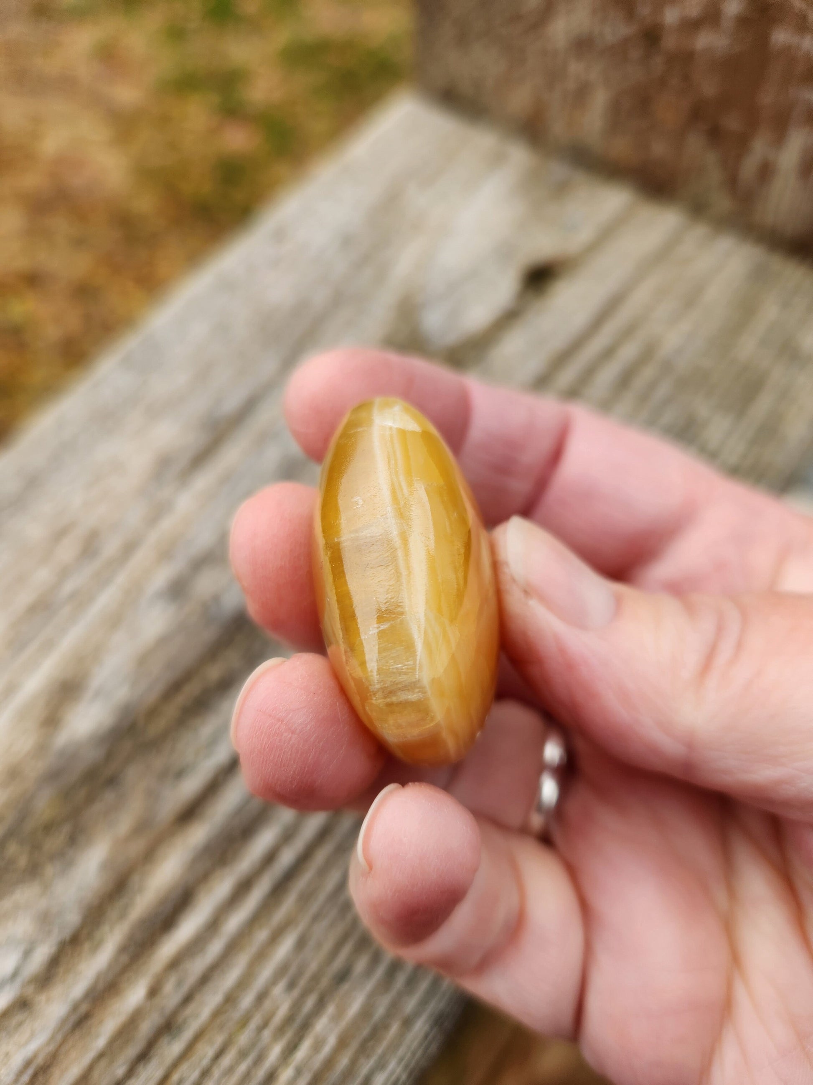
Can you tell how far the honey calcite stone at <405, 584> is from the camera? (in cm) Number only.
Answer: 16.1
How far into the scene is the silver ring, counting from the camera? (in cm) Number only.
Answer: 18.7
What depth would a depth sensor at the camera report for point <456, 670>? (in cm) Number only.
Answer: 16.3
